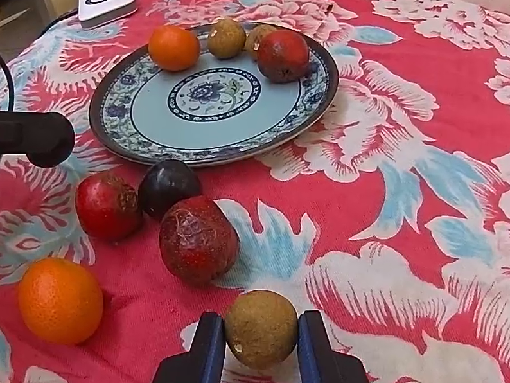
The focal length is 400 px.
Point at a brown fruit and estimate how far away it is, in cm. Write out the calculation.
Pixel: (260, 322)
Endpoints: (260, 290), (260, 369)
Size in the image = 369 - 290 = 79 px
True size ≈ 2.4 cm
Distance from the camera = focal length · true size / size in the image = 400 · 2.4 / 79 = 12.2 cm
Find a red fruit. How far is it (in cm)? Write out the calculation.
Pixel: (199, 243)
Endpoints: (170, 208), (220, 275)
Size in the image = √((220 - 170)² + (275 - 208)²) = 84 px
True size ≈ 3.1 cm
Distance from the camera = focal length · true size / size in the image = 400 · 3.1 / 84 = 14.8 cm
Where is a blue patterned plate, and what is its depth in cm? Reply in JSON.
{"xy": [214, 113], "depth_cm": 21.8}
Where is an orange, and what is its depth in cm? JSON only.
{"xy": [60, 299], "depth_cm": 12.9}
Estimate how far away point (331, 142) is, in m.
0.200
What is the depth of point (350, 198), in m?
0.178
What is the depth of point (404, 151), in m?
0.195
